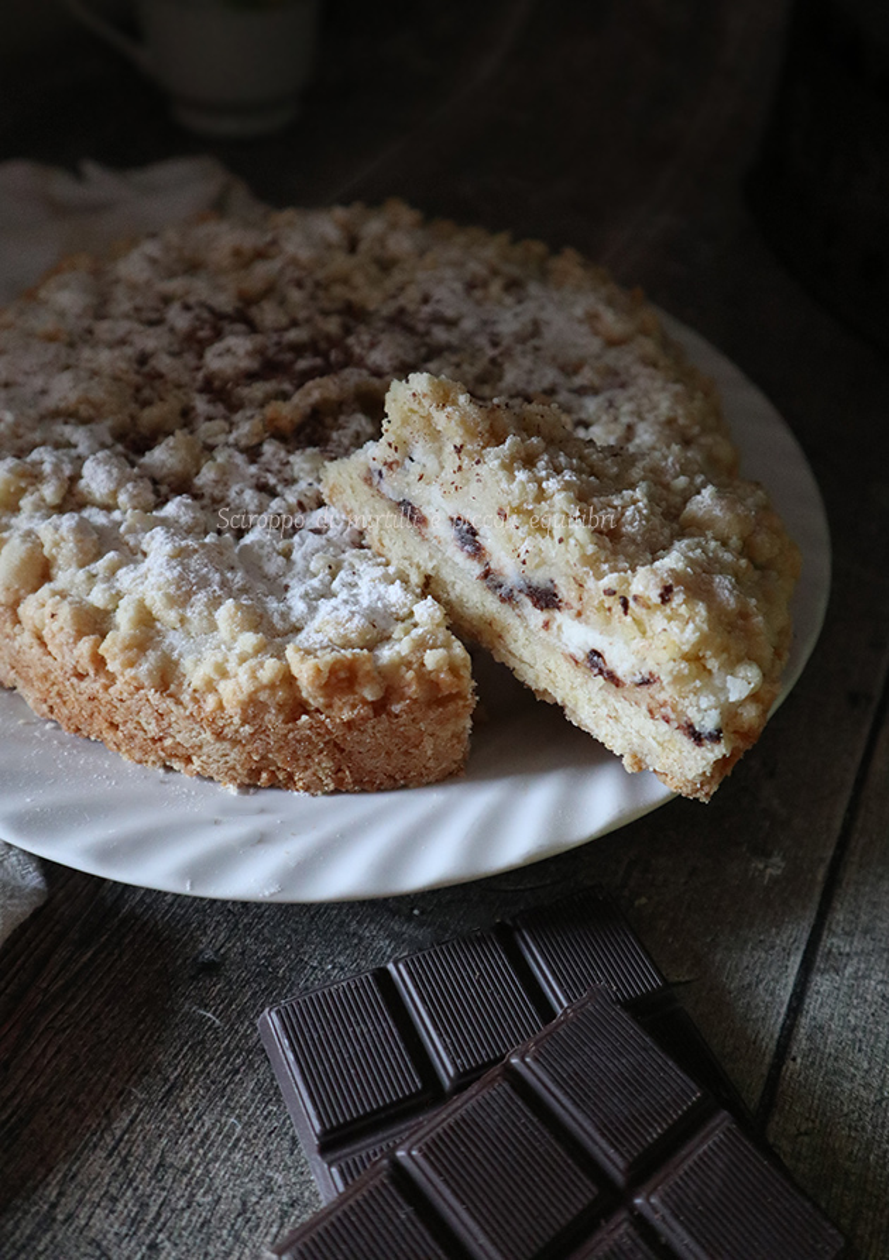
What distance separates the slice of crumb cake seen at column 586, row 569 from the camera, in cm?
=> approx. 40.9 centimeters
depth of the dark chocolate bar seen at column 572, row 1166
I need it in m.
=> approx. 0.359 meters
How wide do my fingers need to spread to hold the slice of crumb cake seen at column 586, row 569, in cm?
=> approx. 6.6 centimeters
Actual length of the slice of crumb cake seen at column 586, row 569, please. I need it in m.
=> approx. 0.112 meters
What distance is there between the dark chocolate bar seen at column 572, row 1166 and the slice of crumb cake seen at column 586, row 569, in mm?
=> approx. 133 millimeters
